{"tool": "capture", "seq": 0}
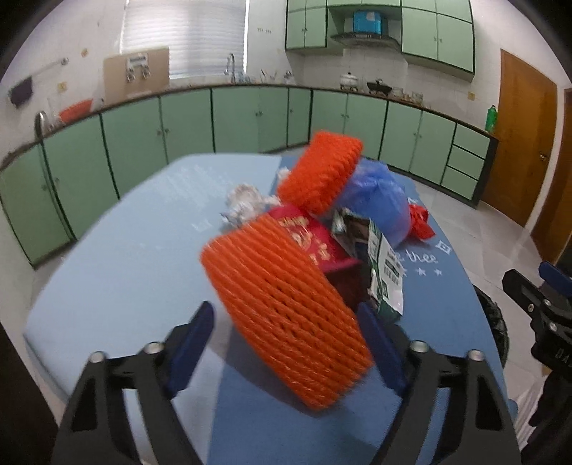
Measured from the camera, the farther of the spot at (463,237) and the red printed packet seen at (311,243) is the spot at (463,237).
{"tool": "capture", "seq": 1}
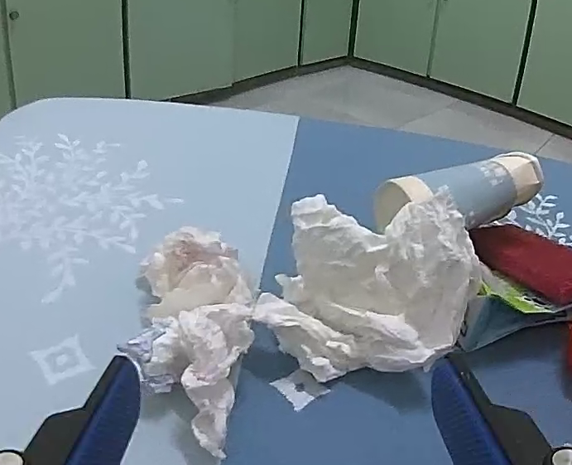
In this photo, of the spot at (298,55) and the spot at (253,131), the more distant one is the spot at (298,55).
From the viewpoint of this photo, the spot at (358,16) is 2.40 metres away.
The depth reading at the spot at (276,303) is 0.20 metres.
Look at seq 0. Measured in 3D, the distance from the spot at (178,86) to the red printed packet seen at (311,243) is 1.84 metres.
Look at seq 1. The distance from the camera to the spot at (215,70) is 1.89 metres.
